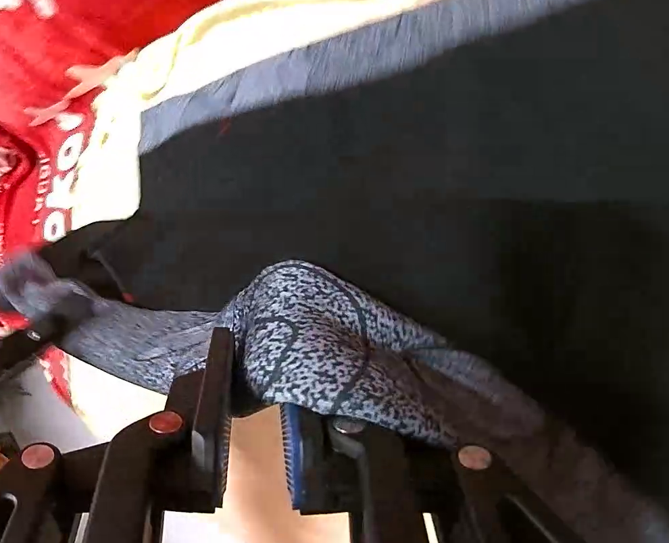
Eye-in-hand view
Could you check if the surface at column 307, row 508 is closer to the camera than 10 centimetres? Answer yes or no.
yes
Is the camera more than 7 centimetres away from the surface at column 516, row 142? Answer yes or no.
yes
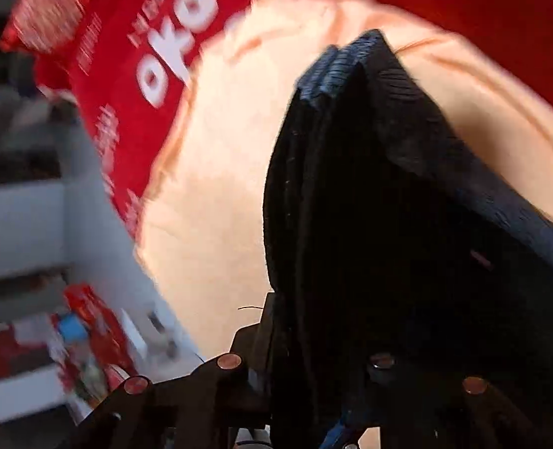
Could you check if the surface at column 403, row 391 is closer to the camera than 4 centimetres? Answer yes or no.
no
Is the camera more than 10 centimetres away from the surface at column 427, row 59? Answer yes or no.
yes
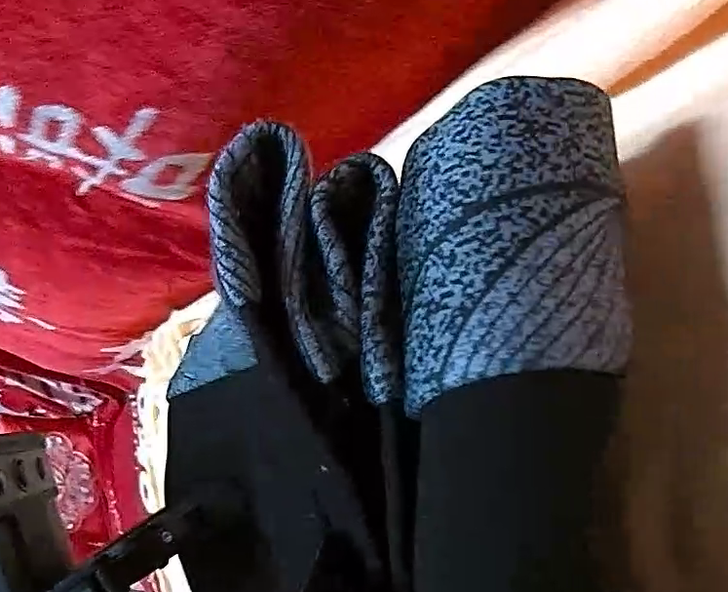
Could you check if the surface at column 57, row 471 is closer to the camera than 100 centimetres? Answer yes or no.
no
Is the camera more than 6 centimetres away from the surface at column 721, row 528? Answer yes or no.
yes
